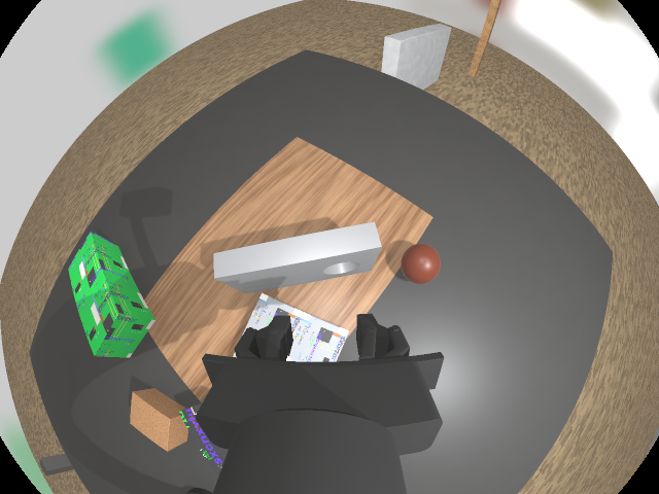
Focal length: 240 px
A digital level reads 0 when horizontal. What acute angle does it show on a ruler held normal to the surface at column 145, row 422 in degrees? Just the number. 90
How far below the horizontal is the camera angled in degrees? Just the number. 69
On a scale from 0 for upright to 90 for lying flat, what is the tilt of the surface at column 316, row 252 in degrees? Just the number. 90
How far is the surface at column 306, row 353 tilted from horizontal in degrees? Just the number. 0
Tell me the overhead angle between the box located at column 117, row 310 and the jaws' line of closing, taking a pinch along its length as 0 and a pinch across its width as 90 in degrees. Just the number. 41
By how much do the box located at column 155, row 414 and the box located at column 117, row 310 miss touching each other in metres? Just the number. 0.081
